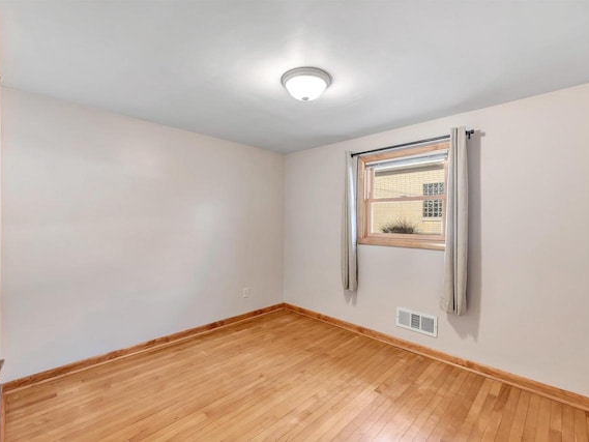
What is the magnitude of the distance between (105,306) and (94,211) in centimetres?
89

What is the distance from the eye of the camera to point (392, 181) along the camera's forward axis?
11.0 ft

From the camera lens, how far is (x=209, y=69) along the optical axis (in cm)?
200

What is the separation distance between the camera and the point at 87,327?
106 inches

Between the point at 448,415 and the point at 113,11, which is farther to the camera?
the point at 448,415

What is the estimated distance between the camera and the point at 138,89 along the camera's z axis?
2.32 meters

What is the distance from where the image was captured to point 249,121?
9.86 ft

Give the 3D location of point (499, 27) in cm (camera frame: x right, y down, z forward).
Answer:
(108, -102, 152)

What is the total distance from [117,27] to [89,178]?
1.54 meters

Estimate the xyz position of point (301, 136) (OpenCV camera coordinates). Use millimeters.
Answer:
(89, -995, 3472)

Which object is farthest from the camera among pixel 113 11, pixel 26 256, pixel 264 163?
pixel 264 163

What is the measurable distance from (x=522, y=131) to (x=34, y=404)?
14.0 feet

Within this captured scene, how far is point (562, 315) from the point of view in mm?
2195

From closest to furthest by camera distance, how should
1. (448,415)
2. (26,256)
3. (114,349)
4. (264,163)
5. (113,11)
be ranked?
1. (113,11)
2. (448,415)
3. (26,256)
4. (114,349)
5. (264,163)

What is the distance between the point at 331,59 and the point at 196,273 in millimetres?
2656

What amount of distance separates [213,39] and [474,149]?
7.56 ft

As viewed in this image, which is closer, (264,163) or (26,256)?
(26,256)

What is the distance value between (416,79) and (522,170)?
1.20m

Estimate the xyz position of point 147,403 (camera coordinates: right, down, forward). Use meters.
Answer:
(-1.07, 1.33, 2.19)

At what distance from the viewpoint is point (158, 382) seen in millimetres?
2463

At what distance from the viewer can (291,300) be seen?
14.1ft

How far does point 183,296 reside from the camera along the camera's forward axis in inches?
132
